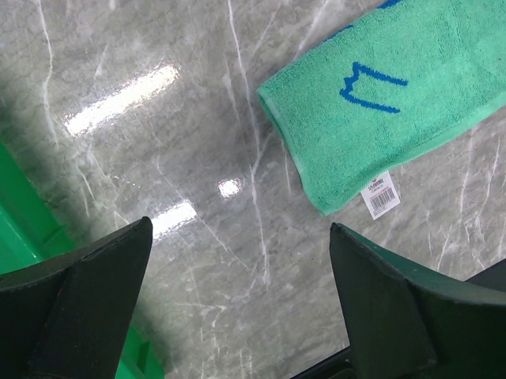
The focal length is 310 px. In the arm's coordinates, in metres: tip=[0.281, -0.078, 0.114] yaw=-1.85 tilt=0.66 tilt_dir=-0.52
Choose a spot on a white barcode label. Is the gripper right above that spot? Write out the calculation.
White barcode label: pixel (380, 195)
Going straight down, the gripper lands at: (222, 181)
Offset right in the image ≈ 0.143 m
Offset up in the image ≈ -0.016 m
Image right, in the arm's axes = (cos(yaw), sin(yaw)) = (cos(-1.85), sin(-1.85)) = (-0.276, -0.961)
Image up, in the arm's axes = (-sin(yaw), cos(yaw)) = (0.961, -0.276)
Move = offset right × image right + offset up × image up = 0.143 × (-0.276, -0.961) + (-0.016) × (0.961, -0.276) = (-0.055, -0.133) m
New position = tip + move = (0.281, -0.078) + (-0.055, -0.133) = (0.226, -0.211) m
Length of the move = √((-0.055)² + (-0.133)²) = 0.144 m
Lined up (within 0.02 m)? 0.144 ≥ 0.02, so no
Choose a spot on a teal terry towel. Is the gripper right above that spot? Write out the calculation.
Teal terry towel: pixel (406, 78)
Going straight down, the gripper lands at: (222, 181)
Offset right in the image ≈ 0.148 m
Offset up in the image ≈ 0.084 m
Image right, in the arm's axes = (cos(yaw), sin(yaw)) = (cos(-1.85), sin(-1.85)) = (-0.276, -0.961)
Image up, in the arm's axes = (-sin(yaw), cos(yaw)) = (0.961, -0.276)
Move = offset right × image right + offset up × image up = 0.148 × (-0.276, -0.961) + 0.084 × (0.961, -0.276) = (0.040, -0.165) m
New position = tip + move = (0.281, -0.078) + (0.040, -0.165) = (0.321, -0.243) m
Length of the move = √(0.040² + (-0.165)²) = 0.170 m
Lined up (within 0.02 m)? 0.170 ≥ 0.02, so no
